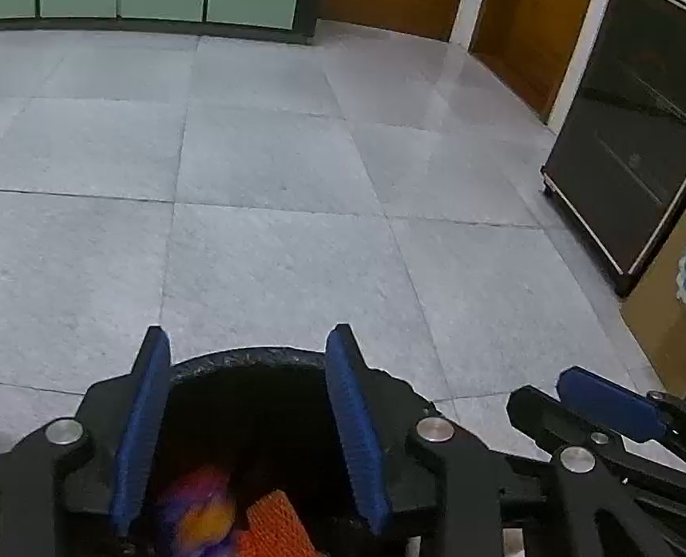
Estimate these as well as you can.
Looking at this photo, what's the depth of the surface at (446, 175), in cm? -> Around 136.8 cm
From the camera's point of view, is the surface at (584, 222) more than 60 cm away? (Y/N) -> Y
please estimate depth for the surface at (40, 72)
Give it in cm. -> Around 129.3 cm
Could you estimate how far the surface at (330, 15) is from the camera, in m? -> Around 2.287 m
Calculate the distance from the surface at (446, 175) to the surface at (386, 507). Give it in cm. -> Around 136.8 cm
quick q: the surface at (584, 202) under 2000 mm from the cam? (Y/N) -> Y
